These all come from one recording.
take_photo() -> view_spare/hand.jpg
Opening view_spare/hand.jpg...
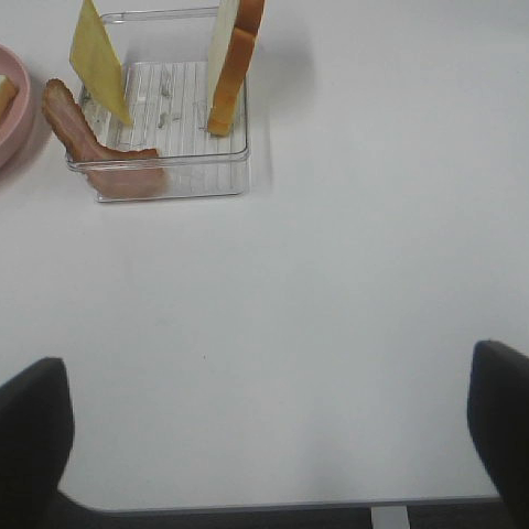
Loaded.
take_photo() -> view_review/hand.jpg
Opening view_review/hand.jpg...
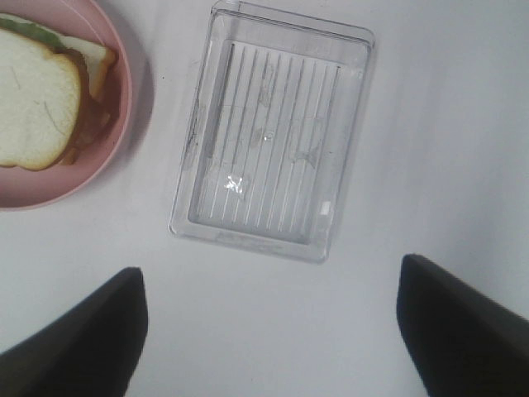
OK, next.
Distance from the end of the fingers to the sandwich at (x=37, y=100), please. ~0.282 meters
